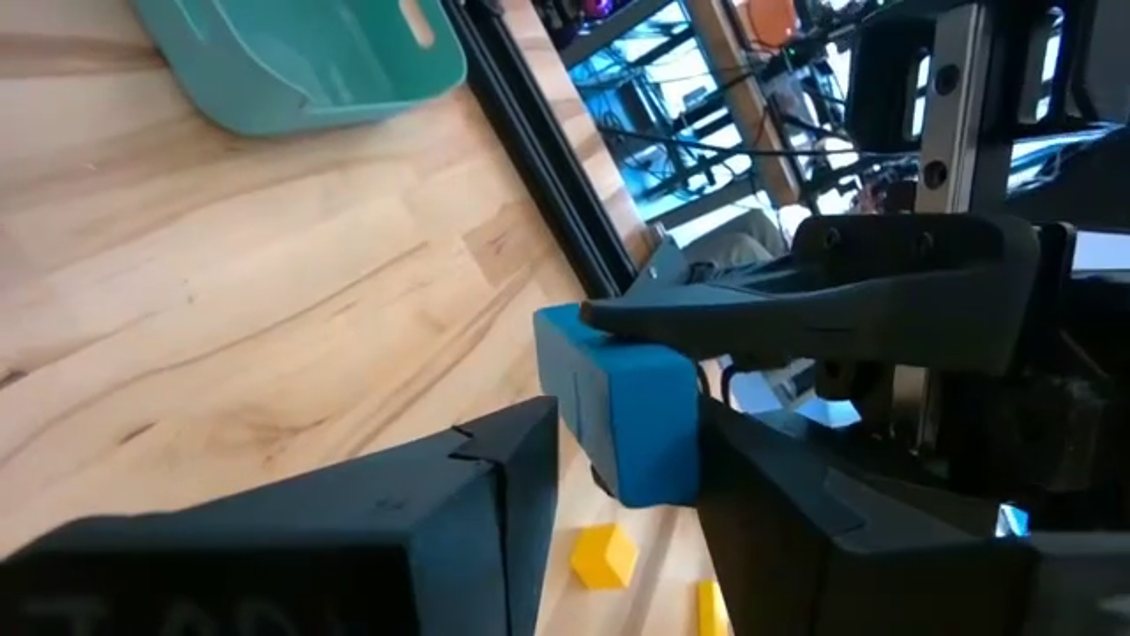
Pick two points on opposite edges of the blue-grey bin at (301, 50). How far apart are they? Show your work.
Real size ~ 15.4 cm
Edges: (172, 68), (465, 68)
Size in the image = 465 - 172 = 293 px
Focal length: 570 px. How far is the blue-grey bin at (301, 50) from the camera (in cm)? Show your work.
Depth = focal length * real size / size in the image = 570 * 15.4 / 293 = 30.0 cm
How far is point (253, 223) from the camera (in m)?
0.272
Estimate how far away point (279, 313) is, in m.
0.269
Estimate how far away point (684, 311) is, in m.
0.112
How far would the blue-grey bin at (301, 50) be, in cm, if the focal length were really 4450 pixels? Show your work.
Depth = focal length * real size / size in the image = 4450 * 15.4 / 293 = 233.9 cm
